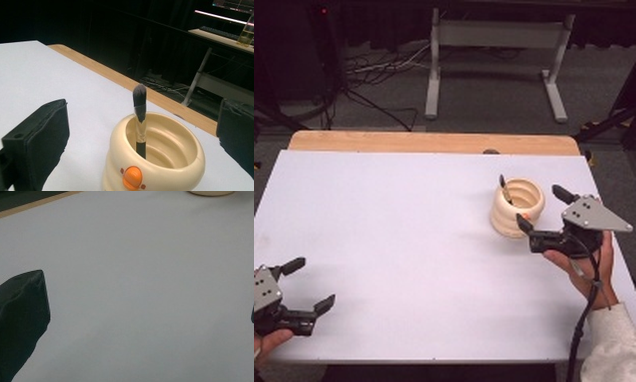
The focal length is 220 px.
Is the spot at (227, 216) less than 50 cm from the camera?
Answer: Yes
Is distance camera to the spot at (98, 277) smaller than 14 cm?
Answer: No
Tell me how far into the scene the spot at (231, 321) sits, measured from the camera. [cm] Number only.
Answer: 17.4
